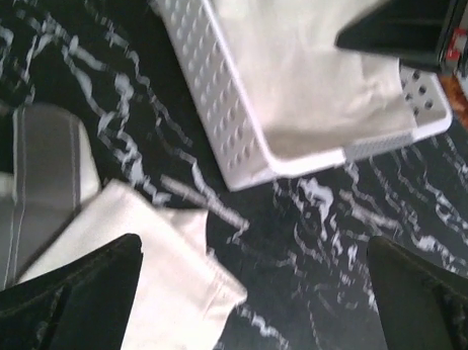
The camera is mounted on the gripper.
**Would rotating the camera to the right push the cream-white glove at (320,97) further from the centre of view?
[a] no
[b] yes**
[a]

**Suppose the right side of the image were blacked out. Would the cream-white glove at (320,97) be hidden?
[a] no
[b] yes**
[b]

